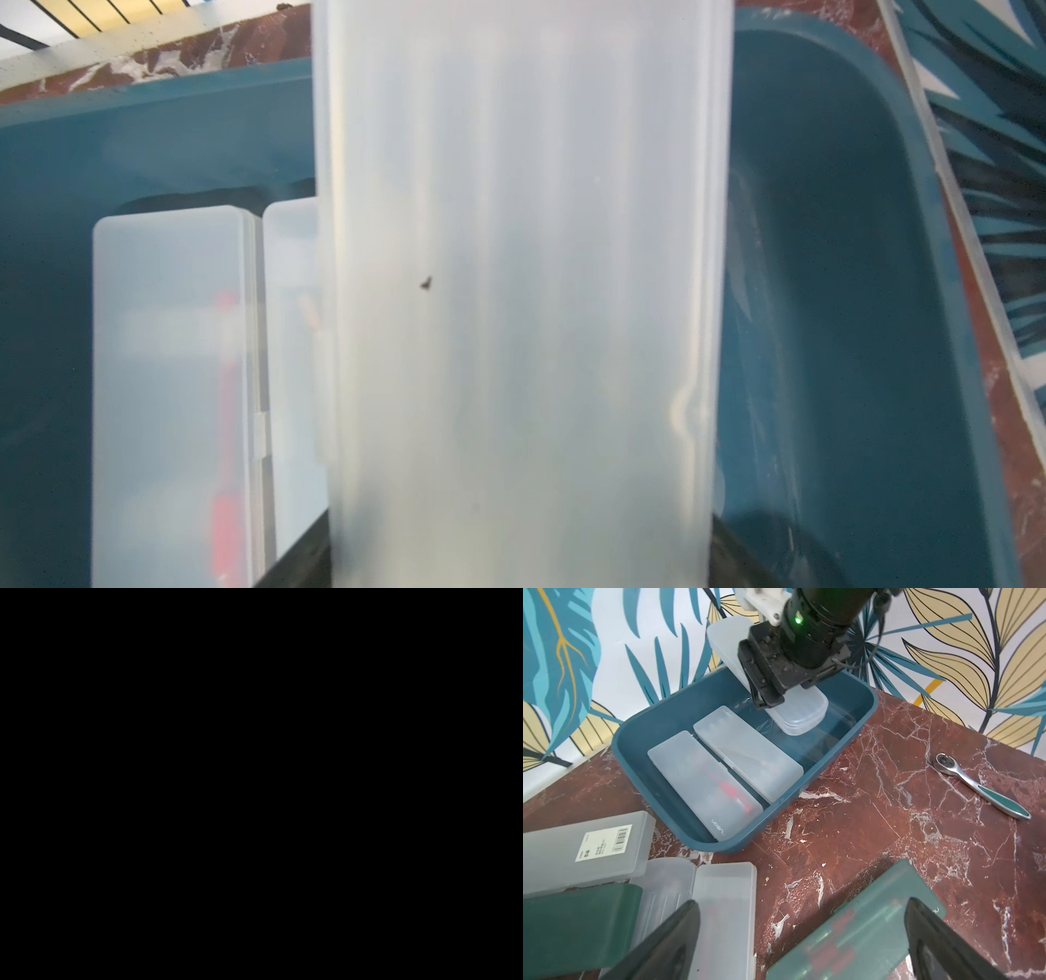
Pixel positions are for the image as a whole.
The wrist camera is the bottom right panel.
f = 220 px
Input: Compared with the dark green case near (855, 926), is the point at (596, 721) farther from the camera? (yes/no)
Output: Yes.
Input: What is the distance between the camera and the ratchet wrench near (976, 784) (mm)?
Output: Approx. 331 millimeters.
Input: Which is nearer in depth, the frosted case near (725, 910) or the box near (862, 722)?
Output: The frosted case.
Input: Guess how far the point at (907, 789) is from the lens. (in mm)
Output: Approx. 343 millimeters.
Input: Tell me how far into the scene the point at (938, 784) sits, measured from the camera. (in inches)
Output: Approx. 13.6 inches.
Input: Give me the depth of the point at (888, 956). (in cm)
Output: Approx. 22.1 centimeters.
